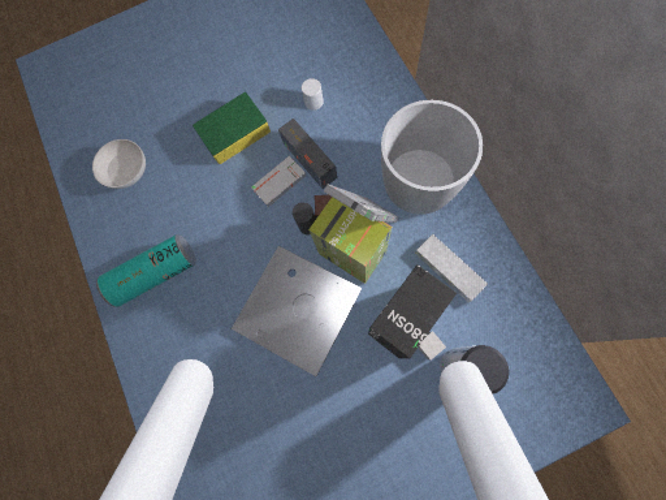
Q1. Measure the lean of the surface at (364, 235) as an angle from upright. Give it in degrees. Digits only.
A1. 90

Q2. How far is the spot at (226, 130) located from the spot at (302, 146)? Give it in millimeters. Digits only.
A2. 128

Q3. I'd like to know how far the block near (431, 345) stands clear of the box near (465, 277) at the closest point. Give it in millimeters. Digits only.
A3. 70

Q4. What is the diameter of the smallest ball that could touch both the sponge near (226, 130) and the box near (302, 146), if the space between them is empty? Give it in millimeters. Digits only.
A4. 30

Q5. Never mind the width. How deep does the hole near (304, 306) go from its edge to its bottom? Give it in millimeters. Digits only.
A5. 8

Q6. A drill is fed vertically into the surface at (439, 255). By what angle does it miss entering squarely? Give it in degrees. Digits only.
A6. 0

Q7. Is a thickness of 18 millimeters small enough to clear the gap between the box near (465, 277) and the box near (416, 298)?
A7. yes

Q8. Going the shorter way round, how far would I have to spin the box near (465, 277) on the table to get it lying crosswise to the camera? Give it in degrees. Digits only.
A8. 46

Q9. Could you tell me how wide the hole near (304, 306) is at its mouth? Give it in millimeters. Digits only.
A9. 37

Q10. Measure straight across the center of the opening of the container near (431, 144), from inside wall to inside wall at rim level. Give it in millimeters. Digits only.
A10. 120

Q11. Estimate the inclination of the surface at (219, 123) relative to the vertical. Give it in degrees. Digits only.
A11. 90

